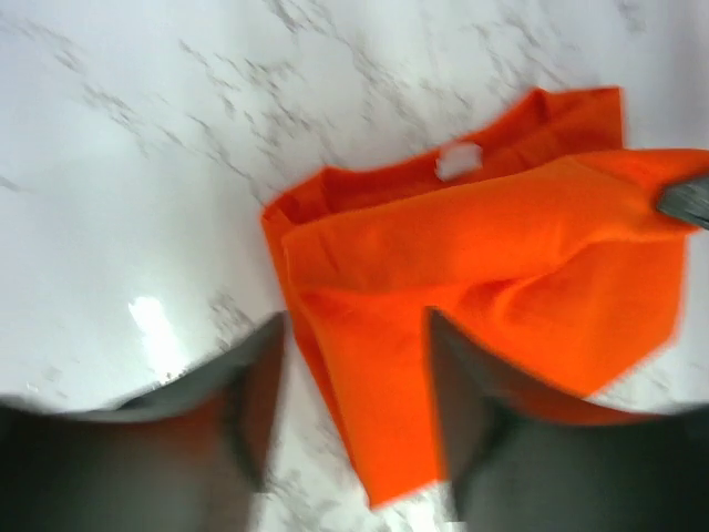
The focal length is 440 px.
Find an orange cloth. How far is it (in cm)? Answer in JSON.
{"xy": [547, 252], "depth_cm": 19.8}
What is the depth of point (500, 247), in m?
0.193
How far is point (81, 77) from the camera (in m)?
0.197
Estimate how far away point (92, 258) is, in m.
0.208
